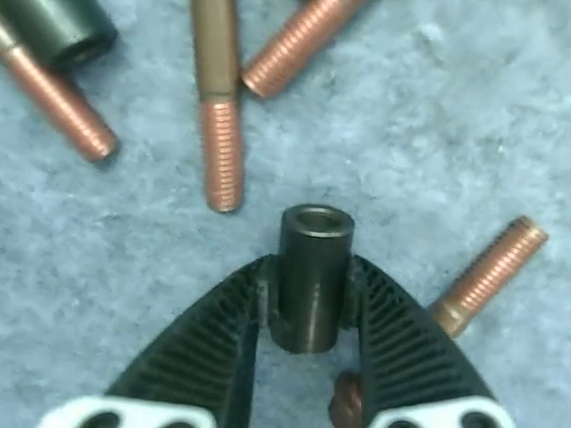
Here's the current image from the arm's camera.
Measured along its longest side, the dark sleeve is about 35 mm.
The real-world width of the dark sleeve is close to 20 mm.
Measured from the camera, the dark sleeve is 101 mm away.
